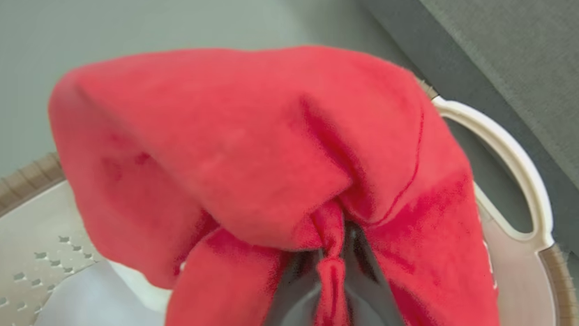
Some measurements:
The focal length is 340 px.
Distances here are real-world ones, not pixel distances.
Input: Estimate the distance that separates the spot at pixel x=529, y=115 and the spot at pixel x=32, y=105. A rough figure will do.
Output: 43 cm
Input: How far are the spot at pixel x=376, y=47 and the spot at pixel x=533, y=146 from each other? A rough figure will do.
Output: 23 cm
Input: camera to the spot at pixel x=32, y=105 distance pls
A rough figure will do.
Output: 33 cm
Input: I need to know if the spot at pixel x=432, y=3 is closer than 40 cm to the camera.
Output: Yes
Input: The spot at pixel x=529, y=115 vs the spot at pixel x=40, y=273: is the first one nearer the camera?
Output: No
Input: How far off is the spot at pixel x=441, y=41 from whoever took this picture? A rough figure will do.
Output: 31 cm
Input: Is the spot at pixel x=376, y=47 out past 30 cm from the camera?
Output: Yes
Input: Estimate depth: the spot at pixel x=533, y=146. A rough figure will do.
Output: 28 cm
